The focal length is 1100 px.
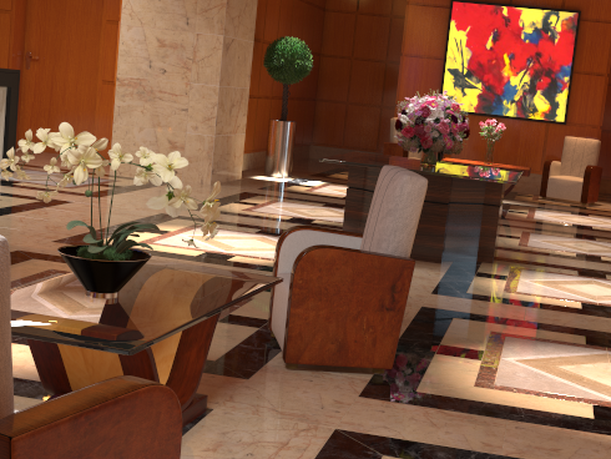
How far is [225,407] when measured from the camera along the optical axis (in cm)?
450

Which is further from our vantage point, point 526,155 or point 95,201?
point 526,155

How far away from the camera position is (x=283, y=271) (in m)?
5.69

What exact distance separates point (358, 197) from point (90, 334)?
20.2 ft

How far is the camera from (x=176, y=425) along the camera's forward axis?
106 inches

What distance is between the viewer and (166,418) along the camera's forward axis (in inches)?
104

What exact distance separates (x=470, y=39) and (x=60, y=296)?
13942 millimetres

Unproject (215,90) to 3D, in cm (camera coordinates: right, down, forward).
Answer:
(-108, -166, 1330)

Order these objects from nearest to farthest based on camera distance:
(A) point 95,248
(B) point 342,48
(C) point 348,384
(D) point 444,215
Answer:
1. (A) point 95,248
2. (C) point 348,384
3. (D) point 444,215
4. (B) point 342,48

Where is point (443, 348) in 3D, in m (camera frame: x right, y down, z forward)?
(0.74, 0.64, 5.93)

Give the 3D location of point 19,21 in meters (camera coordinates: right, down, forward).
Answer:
(-3.91, -2.84, 15.35)

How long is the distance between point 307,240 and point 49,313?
2.19 meters

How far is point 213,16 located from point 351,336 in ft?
28.5

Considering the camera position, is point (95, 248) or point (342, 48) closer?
point (95, 248)

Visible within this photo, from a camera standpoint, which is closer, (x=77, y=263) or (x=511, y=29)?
(x=77, y=263)

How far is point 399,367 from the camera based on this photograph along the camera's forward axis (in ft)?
17.8

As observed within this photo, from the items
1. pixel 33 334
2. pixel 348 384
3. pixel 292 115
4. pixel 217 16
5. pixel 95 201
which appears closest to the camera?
pixel 33 334

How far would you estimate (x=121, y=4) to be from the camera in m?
13.5

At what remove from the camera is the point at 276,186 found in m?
14.1

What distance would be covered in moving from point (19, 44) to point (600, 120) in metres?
8.65

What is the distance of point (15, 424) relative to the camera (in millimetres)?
2294

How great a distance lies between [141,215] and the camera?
33.1 ft

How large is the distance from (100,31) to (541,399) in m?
11.5
